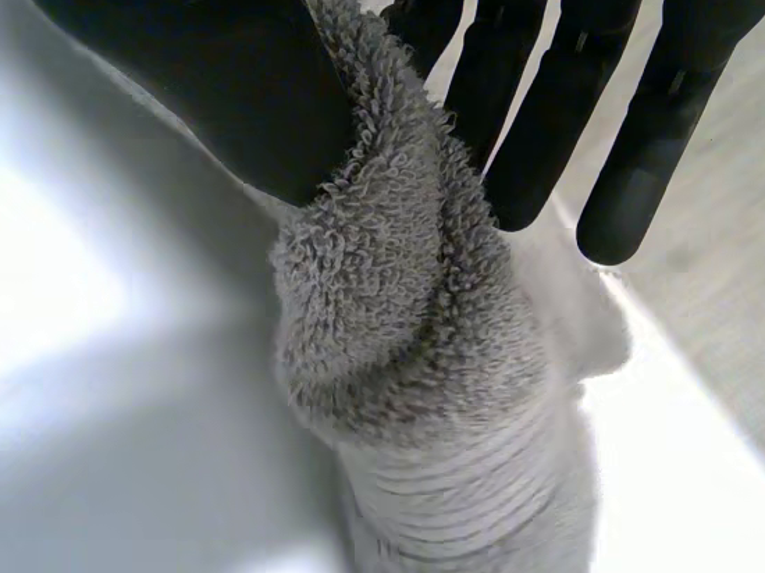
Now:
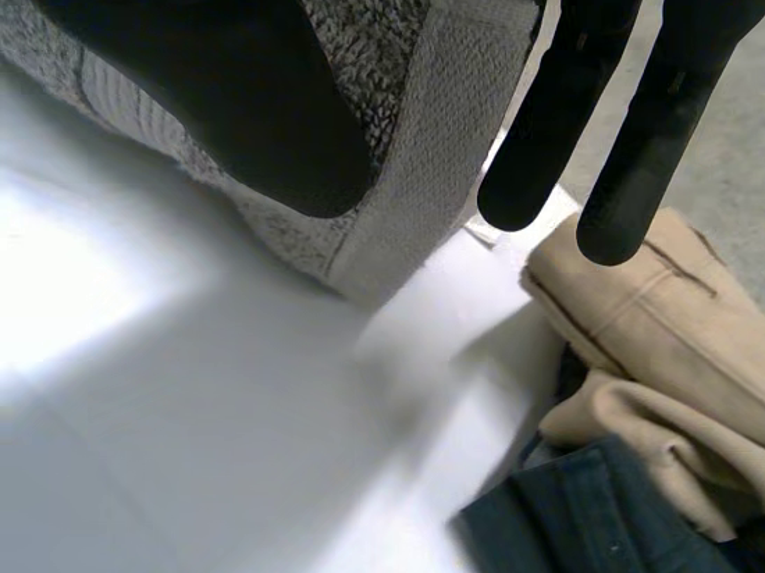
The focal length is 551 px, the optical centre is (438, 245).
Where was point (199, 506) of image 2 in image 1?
out of view
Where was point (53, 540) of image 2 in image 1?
out of view
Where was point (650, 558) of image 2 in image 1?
out of view
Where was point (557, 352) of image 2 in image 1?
out of view
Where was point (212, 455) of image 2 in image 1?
out of view
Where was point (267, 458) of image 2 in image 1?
out of view
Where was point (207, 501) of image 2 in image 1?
out of view
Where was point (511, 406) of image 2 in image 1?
out of view
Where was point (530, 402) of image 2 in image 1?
out of view
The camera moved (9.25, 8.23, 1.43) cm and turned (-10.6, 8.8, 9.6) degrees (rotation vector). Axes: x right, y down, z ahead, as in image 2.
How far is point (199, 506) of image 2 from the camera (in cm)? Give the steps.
In image 1: out of view, so can't triangulate
Depth by eye ≈ 14.1 cm
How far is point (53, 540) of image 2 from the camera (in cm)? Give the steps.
In image 1: out of view, so can't triangulate
Depth by eye ≈ 11.8 cm
